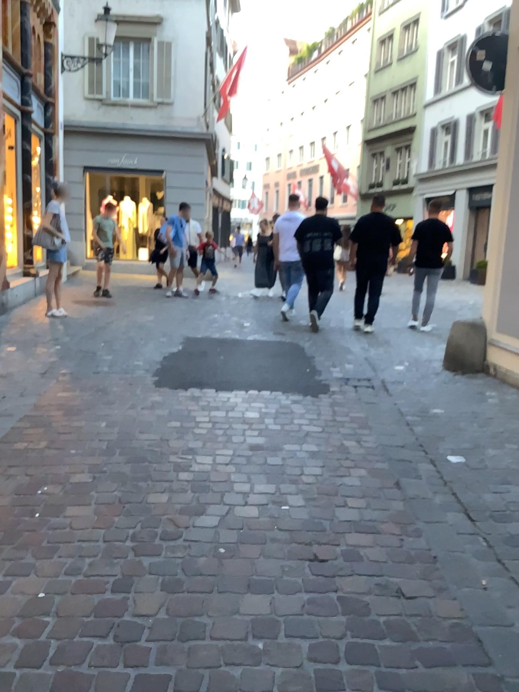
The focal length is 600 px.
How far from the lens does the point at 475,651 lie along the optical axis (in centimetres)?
186

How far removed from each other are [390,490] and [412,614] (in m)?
0.99

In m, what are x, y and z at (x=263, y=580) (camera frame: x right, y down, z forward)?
(0.01, 0.83, 2.14)

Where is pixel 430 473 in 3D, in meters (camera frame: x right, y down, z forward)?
(0.90, 0.68, 3.21)

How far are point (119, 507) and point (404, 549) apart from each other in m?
1.21

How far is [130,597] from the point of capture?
6.61 ft

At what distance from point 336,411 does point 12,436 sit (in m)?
2.09

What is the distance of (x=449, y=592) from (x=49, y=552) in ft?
4.82

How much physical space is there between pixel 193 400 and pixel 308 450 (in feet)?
3.80

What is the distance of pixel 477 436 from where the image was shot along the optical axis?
3.79 metres

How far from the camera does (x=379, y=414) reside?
4186 millimetres

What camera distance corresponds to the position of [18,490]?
2803 millimetres

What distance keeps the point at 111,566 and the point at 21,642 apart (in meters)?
0.44

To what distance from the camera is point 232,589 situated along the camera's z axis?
2.08 meters

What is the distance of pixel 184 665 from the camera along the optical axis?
1726mm

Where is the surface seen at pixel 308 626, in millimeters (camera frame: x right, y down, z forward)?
(154, 879, 1911)

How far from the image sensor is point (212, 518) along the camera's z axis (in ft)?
8.44

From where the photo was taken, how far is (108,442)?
11.2 feet
